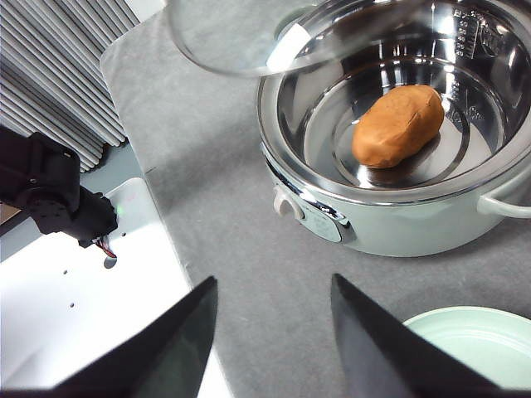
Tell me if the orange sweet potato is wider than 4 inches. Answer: Nope
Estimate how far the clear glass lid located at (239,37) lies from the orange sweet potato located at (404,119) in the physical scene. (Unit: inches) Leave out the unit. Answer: 14.7
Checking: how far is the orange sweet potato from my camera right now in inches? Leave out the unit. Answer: 12.8
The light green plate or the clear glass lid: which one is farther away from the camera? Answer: clear glass lid
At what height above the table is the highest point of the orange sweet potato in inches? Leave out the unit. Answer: 4.0
